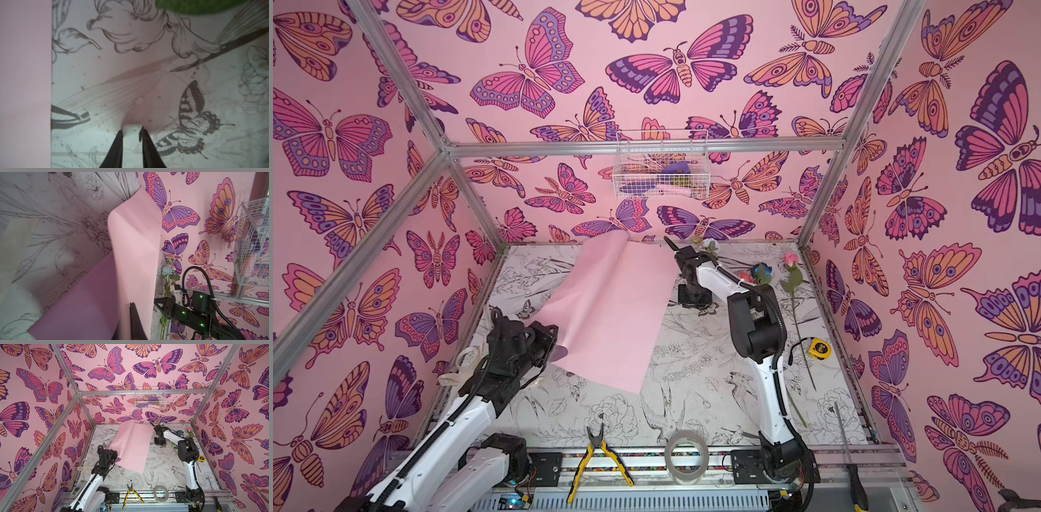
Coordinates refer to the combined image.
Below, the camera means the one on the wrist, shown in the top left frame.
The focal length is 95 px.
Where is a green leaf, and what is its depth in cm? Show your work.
Pixel: (204, 6)
Edges: (157, 7), (232, 7)
Apparent span = 232 - 157 = 75 px
Physical span ≈ 5.4 cm
Distance = focal length × physical span / apparent span = 95 × 5.4 / 75 = 6.8 cm
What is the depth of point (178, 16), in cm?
7.0
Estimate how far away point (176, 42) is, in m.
0.07
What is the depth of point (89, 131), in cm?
9.8
